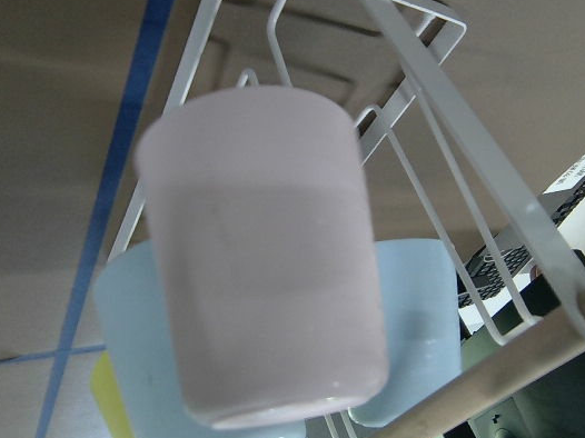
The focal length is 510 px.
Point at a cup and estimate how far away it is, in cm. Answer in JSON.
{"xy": [251, 175], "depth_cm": 13.0}
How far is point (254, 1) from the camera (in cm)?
21.5
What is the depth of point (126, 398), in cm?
18.6
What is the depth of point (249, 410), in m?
0.12
